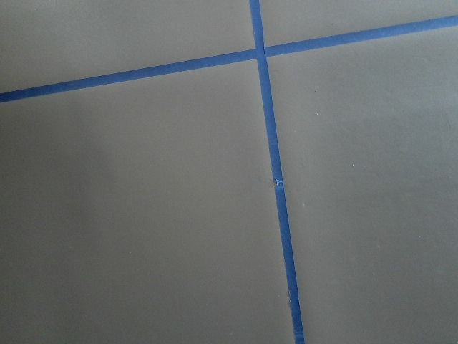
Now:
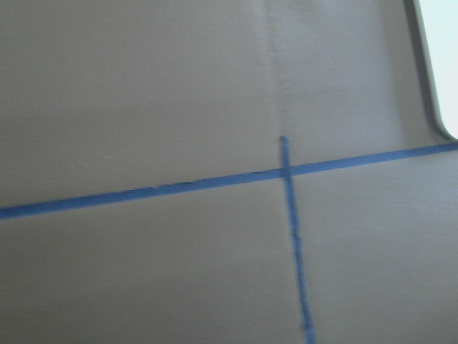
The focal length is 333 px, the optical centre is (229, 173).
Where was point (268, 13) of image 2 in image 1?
out of view
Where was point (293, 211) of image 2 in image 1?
out of view
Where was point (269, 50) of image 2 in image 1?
out of view
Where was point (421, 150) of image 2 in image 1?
out of view
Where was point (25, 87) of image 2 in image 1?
out of view
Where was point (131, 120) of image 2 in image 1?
out of view
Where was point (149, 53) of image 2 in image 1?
out of view
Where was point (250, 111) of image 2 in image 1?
out of view
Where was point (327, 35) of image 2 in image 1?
out of view
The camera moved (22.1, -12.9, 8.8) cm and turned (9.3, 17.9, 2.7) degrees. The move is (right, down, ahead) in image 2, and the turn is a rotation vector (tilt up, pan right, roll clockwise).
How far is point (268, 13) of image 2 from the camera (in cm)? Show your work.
In image 1: out of view, so can't triangulate
Depth ≈ 36.0 cm
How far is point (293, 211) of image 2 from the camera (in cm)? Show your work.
In image 1: out of view, so can't triangulate
Depth ≈ 35.0 cm
